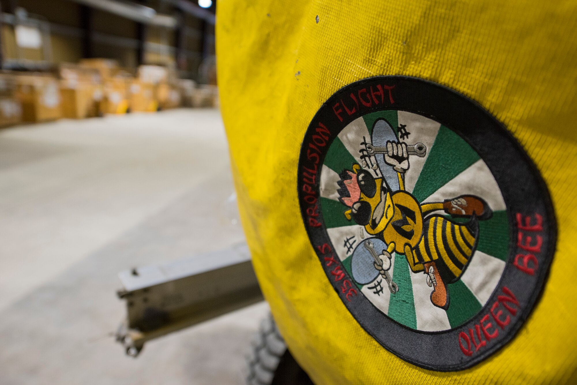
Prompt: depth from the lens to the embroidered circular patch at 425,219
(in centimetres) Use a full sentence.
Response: The embroidered circular patch at 425,219 is at a depth of 18.0 cm.

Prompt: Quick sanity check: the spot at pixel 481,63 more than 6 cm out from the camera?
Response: yes

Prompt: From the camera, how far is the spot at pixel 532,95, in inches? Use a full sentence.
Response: Along the camera's viewing axis, the spot at pixel 532,95 is 5.7 in out.

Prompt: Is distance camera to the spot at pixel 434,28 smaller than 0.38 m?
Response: yes

